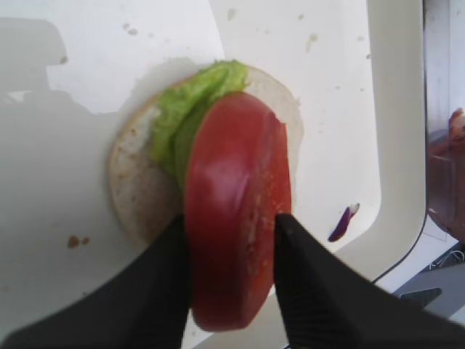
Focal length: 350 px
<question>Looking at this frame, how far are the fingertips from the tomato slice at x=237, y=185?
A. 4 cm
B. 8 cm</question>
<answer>A</answer>
